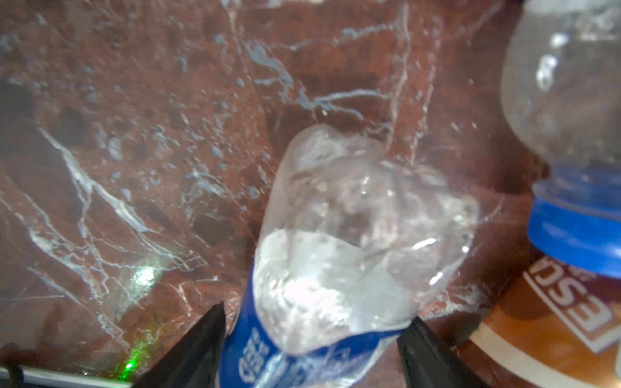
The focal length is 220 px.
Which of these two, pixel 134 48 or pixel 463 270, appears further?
pixel 463 270

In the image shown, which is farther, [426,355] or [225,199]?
[225,199]

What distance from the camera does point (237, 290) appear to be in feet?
0.380

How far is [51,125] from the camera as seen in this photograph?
89mm

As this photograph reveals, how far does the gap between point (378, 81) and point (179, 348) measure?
111 mm

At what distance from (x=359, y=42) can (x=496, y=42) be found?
1.97 inches

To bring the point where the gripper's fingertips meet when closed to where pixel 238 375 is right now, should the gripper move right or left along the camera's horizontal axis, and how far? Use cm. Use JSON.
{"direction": "left", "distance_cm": 2.3}

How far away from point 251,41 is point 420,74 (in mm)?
64

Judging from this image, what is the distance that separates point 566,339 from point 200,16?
16.6 centimetres

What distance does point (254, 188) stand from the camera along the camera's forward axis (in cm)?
9.7

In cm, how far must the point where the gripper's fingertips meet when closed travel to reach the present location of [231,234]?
5.0

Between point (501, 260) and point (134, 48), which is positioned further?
point (501, 260)

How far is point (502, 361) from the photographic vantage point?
0.295 ft

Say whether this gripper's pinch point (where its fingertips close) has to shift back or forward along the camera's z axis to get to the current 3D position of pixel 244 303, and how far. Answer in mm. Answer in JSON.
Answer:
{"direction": "back", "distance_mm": 21}

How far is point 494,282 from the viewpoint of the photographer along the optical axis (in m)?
0.113

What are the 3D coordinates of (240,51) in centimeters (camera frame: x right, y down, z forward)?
(-2.6, -4.9, 8.0)

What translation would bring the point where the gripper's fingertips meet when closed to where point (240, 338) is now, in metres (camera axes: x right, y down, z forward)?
(-0.022, -0.006, -0.021)

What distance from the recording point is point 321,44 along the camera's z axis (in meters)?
0.080

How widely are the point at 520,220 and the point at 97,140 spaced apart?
0.626 feet

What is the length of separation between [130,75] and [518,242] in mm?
183

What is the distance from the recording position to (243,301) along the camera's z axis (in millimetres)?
75

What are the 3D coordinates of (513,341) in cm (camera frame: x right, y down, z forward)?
(8.4, 5.7, 9.0)

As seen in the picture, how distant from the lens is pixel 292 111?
87mm

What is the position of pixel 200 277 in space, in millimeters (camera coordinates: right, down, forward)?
(-57, 41, 113)

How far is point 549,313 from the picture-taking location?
0.268ft
